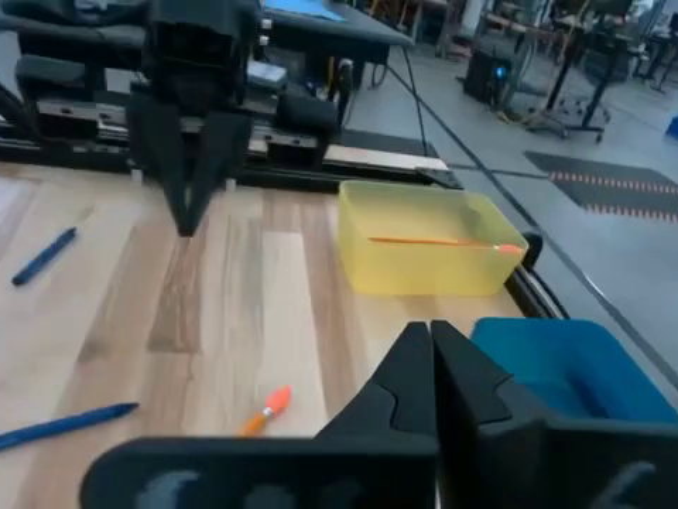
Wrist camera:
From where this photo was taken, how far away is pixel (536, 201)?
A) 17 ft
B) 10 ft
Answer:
B
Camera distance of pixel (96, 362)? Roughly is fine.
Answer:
1 ft
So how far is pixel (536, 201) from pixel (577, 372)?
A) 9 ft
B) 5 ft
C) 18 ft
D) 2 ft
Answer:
A
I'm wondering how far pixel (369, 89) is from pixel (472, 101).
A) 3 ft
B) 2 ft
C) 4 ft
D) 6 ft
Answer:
C
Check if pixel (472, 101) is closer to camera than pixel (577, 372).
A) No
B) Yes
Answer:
A
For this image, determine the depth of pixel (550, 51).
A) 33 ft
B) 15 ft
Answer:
B
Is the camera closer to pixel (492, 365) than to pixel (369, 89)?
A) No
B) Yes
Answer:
B
